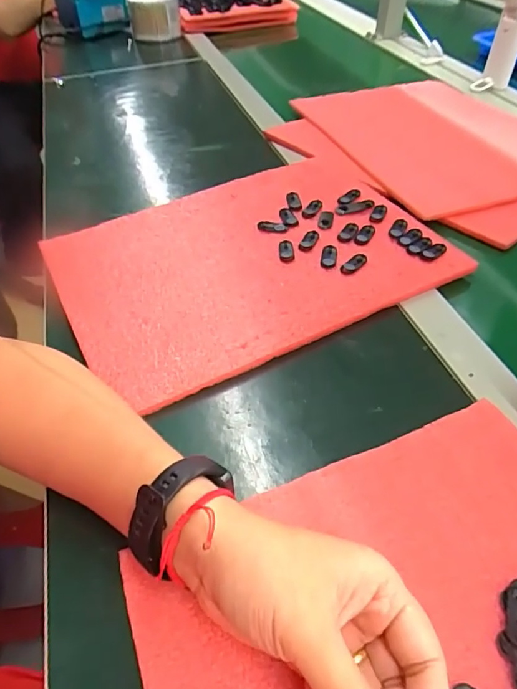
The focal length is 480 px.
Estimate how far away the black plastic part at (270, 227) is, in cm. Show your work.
Opposite edges: (257, 225), (287, 230)
True size ≈ 3.2 cm
Apparent size = √((287 - 257)² + (230 - 225)²) = 30 px
Depth = focal length × true size / apparent size = 480 × 3.2 / 30 = 51.2 cm
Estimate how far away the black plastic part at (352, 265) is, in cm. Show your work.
Opposite edges: (342, 273), (365, 255)
True size ≈ 2.7 cm
Apparent size = √((365 - 342)² + (273 - 255)²) = 29 px
Depth = focal length × true size / apparent size = 480 × 2.7 / 29 = 44.7 cm
